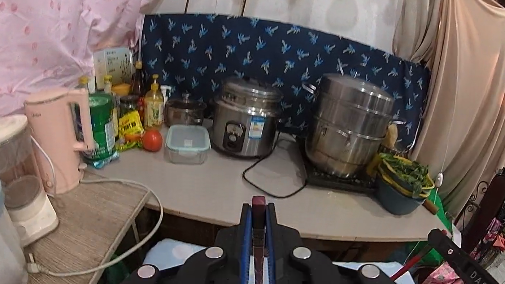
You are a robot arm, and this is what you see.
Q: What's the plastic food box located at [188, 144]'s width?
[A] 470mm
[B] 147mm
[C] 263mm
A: B
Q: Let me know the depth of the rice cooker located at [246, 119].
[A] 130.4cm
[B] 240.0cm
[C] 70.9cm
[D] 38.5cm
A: C
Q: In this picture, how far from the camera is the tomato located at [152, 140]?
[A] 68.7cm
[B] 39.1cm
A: A
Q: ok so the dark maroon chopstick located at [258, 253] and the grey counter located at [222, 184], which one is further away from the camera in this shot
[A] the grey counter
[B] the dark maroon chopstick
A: A
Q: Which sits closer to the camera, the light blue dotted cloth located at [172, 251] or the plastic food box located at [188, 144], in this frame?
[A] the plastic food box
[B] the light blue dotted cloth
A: B
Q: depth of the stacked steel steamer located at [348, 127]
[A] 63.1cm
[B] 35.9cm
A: A
